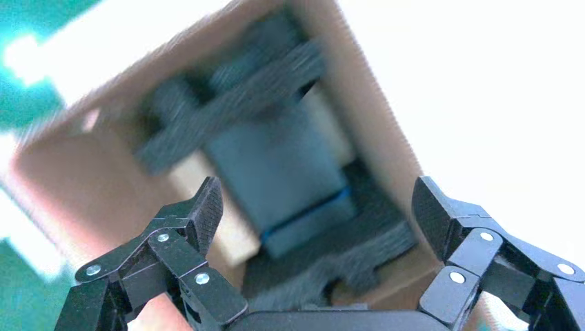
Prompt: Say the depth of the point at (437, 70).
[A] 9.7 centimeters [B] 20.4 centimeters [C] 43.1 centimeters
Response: [C]

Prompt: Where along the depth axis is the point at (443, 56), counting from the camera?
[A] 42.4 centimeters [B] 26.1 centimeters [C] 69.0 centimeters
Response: [A]

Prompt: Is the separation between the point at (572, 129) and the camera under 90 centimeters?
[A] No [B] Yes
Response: [B]

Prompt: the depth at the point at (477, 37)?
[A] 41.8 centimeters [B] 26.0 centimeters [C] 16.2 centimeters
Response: [A]

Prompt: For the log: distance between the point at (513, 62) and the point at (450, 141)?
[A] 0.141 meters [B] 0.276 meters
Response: [A]

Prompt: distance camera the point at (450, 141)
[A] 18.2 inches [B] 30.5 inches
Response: [A]

